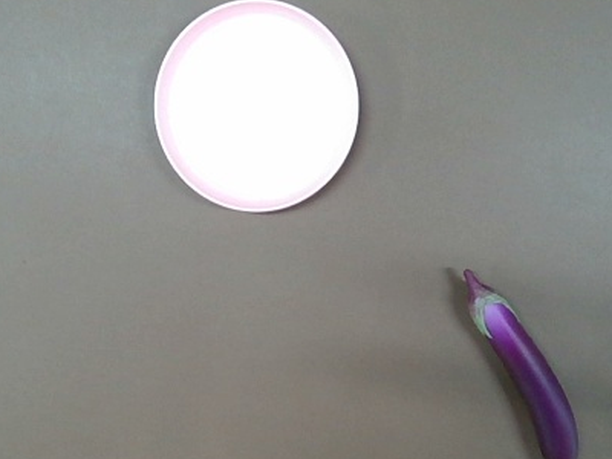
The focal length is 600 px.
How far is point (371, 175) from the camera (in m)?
0.60
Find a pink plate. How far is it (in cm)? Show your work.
Position in the image: (254, 89)
Opposite edges: (209, 199), (303, 11)
Size in the image = √((303 − 209)² + (199 − 11)²) = 210 px
Physical size ≈ 19.9 cm
Depth = focal length × physical size ÷ size in the image = 600 × 19.9 ÷ 210 = 56.9 cm
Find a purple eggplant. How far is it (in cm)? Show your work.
Position in the image: (554, 421)
Opposite edges: (510, 375), (544, 357)
Size in the image = √((544 − 510)² + (375 − 357)²) = 38 px
Physical size ≈ 3.8 cm
Depth = focal length × physical size ÷ size in the image = 600 × 3.8 ÷ 38 = 60.0 cm
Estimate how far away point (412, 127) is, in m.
0.59
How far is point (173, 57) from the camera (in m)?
0.57
